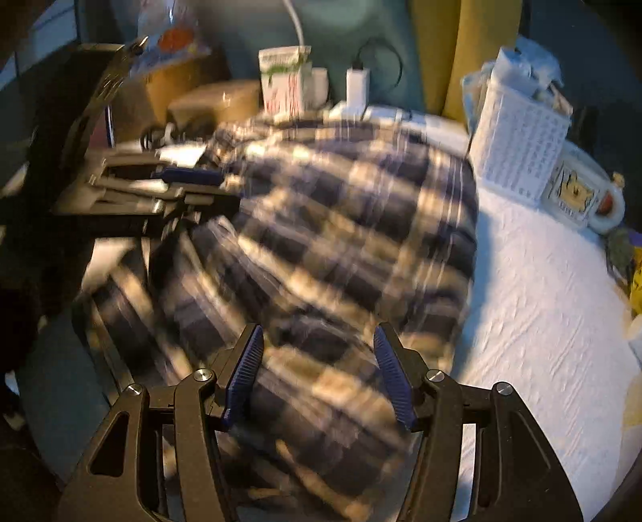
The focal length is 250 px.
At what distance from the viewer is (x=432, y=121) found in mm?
266

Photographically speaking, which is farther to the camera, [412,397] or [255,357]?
[255,357]

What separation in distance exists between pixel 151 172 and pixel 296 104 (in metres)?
0.236

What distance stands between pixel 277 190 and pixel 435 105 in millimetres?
294

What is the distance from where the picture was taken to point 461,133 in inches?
9.88

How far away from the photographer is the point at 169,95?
0.313m

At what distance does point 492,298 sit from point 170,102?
0.542 meters

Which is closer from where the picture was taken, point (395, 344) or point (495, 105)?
point (395, 344)

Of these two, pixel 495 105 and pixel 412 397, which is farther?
pixel 495 105

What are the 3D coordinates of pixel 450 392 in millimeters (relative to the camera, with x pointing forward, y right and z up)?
(62, 42, -41)

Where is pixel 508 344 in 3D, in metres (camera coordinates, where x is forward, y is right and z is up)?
(0.127, 0.133, -0.057)

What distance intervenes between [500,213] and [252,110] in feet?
1.260

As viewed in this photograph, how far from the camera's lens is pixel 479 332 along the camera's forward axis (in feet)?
0.442

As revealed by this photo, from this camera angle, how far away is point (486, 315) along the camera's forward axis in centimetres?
14.1

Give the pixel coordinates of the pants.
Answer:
(341,241)

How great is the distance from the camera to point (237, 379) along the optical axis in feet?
0.236

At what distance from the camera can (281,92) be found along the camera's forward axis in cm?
29.0

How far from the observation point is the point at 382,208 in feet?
0.489
